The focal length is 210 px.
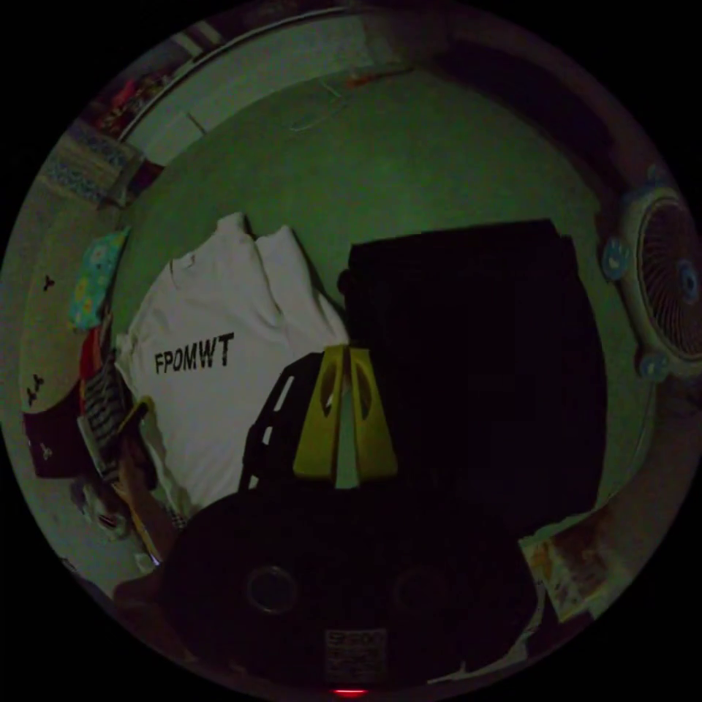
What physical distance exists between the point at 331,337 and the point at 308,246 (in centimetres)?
19.3

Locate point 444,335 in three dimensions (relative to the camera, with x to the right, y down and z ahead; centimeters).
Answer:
(9.2, -2.1, 19.6)

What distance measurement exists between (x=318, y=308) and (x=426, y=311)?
13.3 centimetres

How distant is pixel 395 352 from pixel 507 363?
127 millimetres

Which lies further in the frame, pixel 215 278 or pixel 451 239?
pixel 215 278

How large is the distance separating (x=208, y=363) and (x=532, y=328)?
1.770 feet

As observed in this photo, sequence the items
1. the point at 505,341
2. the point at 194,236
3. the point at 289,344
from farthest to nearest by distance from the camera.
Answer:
1. the point at 194,236
2. the point at 289,344
3. the point at 505,341

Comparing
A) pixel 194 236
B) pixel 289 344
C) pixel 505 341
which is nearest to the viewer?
pixel 505 341

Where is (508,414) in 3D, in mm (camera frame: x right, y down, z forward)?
(176, 66, 191)

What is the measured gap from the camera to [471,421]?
19.2 centimetres

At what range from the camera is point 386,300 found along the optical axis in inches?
8.24

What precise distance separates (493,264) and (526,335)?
0.299 ft

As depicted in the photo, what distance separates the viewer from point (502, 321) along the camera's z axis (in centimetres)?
19.0

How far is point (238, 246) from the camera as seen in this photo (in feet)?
1.114

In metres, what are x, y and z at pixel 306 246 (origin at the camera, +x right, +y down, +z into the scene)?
(-0.083, -0.190, 0.323)

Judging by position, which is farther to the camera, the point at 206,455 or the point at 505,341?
the point at 206,455

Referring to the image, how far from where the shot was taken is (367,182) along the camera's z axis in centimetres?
30.2

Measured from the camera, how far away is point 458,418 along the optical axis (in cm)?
19.2

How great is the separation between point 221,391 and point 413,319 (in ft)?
1.189

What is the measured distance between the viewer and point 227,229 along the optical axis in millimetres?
356

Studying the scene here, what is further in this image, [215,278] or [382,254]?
[215,278]

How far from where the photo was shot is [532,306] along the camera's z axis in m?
0.192

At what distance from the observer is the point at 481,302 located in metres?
0.193
